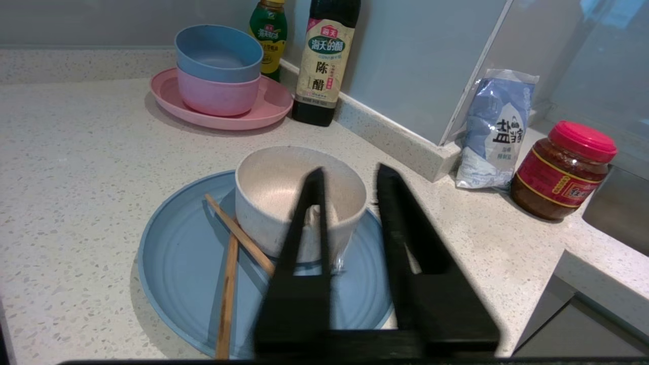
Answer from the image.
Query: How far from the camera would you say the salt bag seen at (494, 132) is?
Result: 42.6 cm.
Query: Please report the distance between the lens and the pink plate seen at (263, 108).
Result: It's 50.9 cm away.
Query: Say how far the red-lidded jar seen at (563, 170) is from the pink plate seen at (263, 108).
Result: Roughly 41.1 cm.
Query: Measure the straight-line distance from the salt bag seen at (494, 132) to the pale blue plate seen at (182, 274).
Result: That's roughly 39.9 cm.
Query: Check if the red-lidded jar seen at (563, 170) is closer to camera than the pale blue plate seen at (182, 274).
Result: No.
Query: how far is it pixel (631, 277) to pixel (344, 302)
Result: They're about 35.2 cm apart.
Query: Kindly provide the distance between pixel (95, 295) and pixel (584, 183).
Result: I get 50.2 cm.
